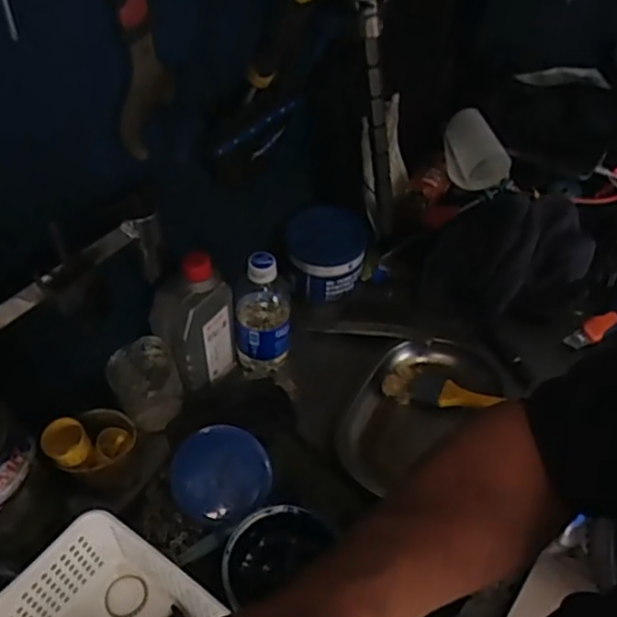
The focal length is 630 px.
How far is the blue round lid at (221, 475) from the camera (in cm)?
63.0
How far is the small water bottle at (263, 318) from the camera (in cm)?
70.0
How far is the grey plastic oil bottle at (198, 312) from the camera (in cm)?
67.1
